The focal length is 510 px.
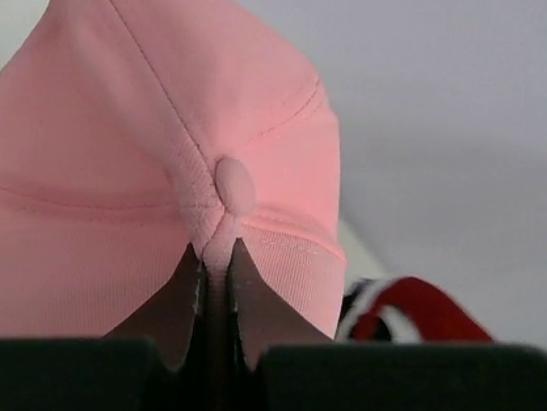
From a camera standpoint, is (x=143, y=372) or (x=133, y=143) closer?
(x=143, y=372)

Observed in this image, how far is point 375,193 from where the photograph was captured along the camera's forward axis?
868 millimetres

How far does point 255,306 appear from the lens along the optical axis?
0.092 m

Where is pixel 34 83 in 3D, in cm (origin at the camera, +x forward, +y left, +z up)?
(17.3, 8.5, 4.4)

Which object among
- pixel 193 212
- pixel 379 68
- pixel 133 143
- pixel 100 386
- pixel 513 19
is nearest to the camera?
pixel 100 386

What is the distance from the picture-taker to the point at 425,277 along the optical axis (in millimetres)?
996

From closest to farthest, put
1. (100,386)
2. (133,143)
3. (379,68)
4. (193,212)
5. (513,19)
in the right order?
(100,386), (193,212), (133,143), (513,19), (379,68)

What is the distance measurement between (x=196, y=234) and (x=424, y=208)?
2.562ft

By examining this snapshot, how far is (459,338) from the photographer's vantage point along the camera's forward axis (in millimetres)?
527

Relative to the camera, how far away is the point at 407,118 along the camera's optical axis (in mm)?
744

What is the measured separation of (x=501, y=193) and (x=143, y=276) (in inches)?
30.04

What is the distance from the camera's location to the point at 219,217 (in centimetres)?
13.3

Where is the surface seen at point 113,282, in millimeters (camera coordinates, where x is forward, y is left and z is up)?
(143, 46, -22)

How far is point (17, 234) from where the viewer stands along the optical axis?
15.4 cm

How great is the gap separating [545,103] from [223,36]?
633mm

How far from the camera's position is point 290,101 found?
0.169 m

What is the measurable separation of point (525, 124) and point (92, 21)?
676 millimetres

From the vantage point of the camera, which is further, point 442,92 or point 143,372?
point 442,92

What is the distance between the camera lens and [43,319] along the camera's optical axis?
0.462 ft

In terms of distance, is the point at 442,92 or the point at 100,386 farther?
the point at 442,92

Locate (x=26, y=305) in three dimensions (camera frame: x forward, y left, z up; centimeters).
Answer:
(14.3, 7.2, -2.9)

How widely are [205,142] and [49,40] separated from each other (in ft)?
0.272

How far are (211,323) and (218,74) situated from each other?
84 millimetres
